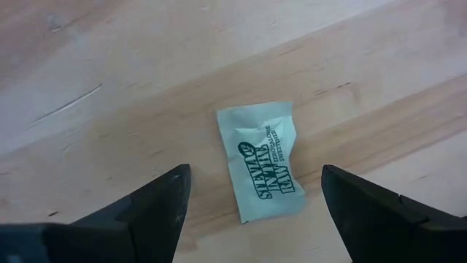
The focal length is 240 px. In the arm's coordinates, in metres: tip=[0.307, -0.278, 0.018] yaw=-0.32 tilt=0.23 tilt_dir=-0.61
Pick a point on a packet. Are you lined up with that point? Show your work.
Packet: pixel (257, 128)
Where the gripper would land: (255, 172)
Gap right in the picture ≈ 0.000 m
Gap up in the picture ≈ 0.021 m
Picture right, in the arm's axes = (cos(yaw), sin(yaw)) = (cos(-0.32), sin(-0.32)) = (0.949, -0.315)
Picture up, in the arm's axes = (-sin(yaw), cos(yaw)) = (0.315, 0.949)
Move = gap right × picture right + gap up × picture up = 0.000 × (0.949, -0.315) + 0.021 × (0.315, 0.949) = (0.007, 0.020) m
New position = tip + move = (0.307, -0.278) + (0.007, 0.020) = (0.314, -0.258) m
Length of the move = √(0.007² + 0.020²) = 0.021 m
Lined up (within 0.02 m)? 0.021 ≥ 0.02, so no
